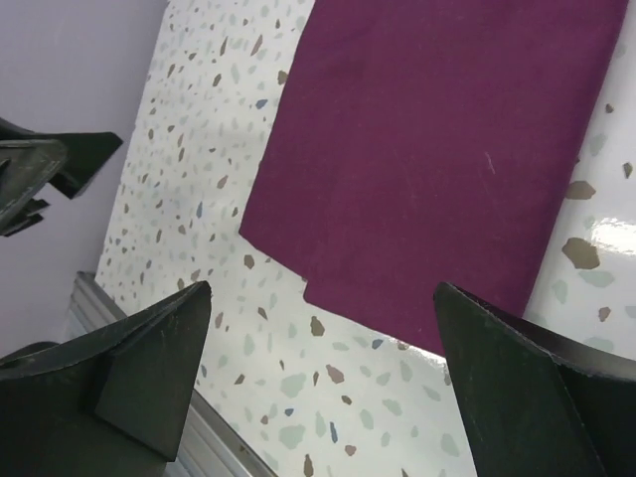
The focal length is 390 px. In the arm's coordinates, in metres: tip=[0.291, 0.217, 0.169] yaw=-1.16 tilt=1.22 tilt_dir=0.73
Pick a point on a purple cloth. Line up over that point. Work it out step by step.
Purple cloth: pixel (455, 156)
Where the gripper would land: (468, 309)
Gap right in the image ~ 0.002 m
Gap up in the image ~ 0.106 m
Image right, in the arm's axes = (cos(yaw), sin(yaw)) = (cos(-1.16), sin(-1.16)) = (0.399, -0.917)
Image up, in the arm's axes = (-sin(yaw), cos(yaw)) = (0.917, 0.399)
Move = gap right * image right + gap up * image up = 0.002 * (0.399, -0.917) + 0.106 * (0.917, 0.399) = (0.098, 0.040) m
Target = tip + move = (0.291, 0.217) + (0.098, 0.040) = (0.389, 0.257) m
Distance to move = sqrt(0.098**2 + 0.040**2) = 0.106 m
Lined up before the move (within 0.02 m)? 0.106 >= 0.02, so no
